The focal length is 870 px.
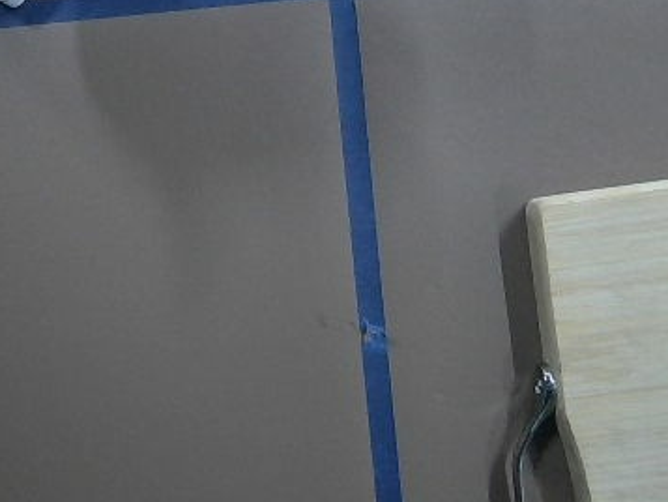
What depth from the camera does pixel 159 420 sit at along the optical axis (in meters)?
0.334

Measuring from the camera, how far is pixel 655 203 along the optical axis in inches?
12.78

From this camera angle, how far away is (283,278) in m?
0.333

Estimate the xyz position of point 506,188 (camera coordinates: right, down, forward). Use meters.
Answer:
(0.065, -0.024, 0.336)

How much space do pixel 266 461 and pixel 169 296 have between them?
7.3cm

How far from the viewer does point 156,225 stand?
0.329m

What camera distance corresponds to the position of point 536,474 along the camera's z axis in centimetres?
34.4

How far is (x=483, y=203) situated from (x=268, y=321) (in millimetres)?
94

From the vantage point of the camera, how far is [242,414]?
0.336 meters

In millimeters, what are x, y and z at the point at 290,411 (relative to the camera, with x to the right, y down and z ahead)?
(-17, 61, 337)

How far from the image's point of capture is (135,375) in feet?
1.090

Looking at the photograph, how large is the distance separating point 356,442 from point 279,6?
0.555 ft

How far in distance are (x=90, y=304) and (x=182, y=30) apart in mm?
110

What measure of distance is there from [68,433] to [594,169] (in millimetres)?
225

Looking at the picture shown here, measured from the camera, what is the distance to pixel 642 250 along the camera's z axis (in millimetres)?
326

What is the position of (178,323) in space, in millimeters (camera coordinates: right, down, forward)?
(-59, 28, 332)

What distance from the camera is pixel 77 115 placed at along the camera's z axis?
0.324m

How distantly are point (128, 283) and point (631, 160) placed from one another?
0.197 m
